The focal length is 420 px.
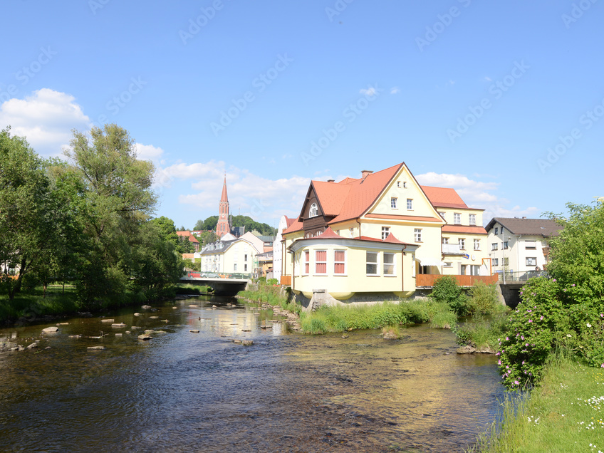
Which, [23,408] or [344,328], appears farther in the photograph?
[344,328]

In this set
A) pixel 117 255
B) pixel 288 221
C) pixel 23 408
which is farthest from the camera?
pixel 288 221

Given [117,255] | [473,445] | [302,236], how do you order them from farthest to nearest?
[302,236] → [117,255] → [473,445]

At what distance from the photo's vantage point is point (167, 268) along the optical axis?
48750mm

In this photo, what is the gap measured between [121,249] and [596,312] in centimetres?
3417

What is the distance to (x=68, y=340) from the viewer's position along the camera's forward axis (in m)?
20.5

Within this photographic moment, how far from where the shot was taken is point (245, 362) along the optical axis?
54.8 feet

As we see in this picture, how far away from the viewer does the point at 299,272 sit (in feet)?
96.2

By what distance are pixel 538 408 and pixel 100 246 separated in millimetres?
34186

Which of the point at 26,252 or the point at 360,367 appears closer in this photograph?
the point at 360,367

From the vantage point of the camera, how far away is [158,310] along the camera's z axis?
3796 centimetres

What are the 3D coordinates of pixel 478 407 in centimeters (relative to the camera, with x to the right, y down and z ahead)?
(463, 474, 1103)

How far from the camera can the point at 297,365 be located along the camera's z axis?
15936 millimetres

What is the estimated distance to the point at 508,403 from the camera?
1059 centimetres

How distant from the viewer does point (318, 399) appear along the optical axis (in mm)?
11739

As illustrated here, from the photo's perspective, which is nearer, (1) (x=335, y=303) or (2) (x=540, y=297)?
(2) (x=540, y=297)

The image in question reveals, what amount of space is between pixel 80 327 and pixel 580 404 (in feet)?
83.3

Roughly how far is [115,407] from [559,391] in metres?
10.7

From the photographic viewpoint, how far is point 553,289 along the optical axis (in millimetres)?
11745

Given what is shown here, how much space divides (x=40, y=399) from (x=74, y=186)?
27.9 meters

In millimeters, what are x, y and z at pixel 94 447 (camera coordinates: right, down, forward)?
(-4318, 4601, 8553)

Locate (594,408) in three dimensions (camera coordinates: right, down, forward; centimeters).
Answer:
(511, 318, 739)

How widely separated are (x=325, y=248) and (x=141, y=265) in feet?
79.9
